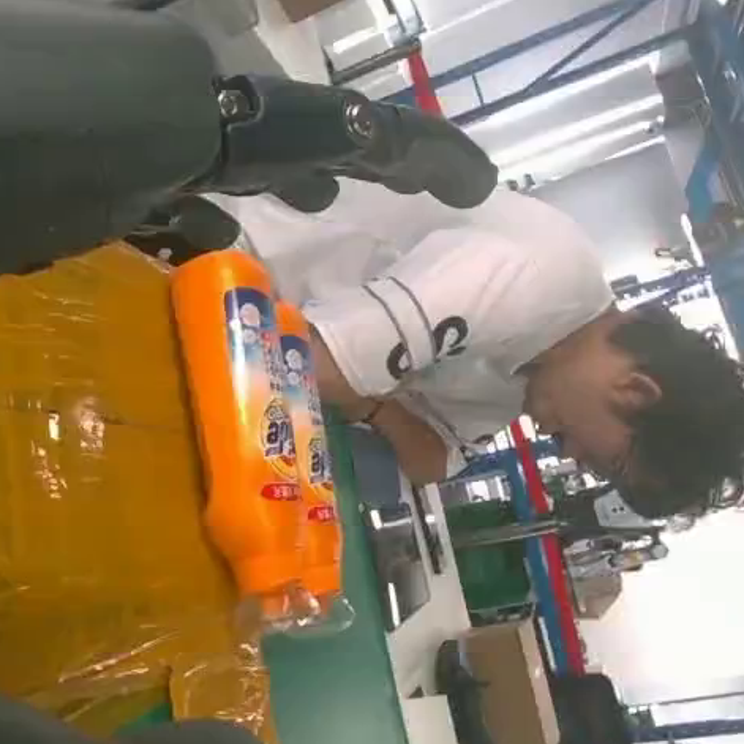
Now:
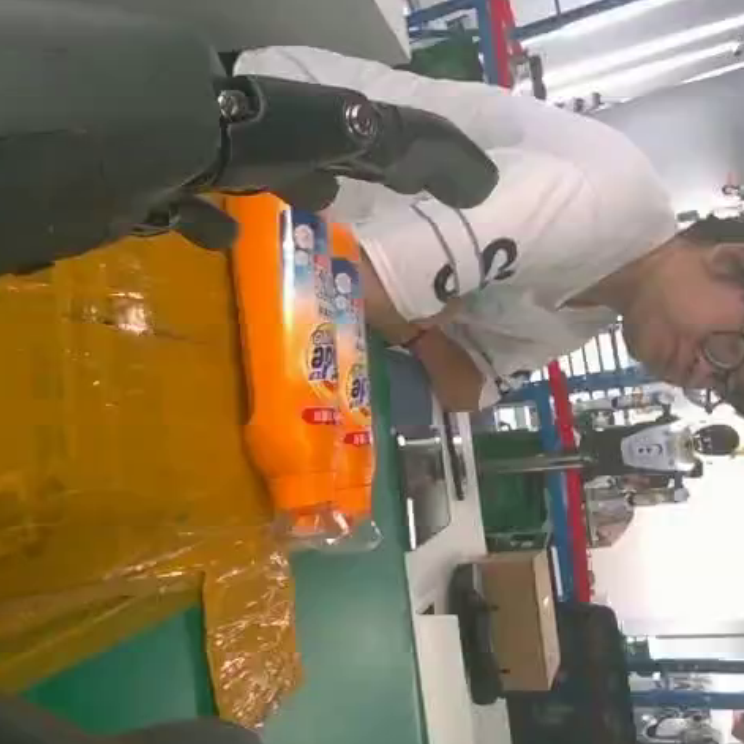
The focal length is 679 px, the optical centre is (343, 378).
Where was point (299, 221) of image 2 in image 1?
[244, 300]
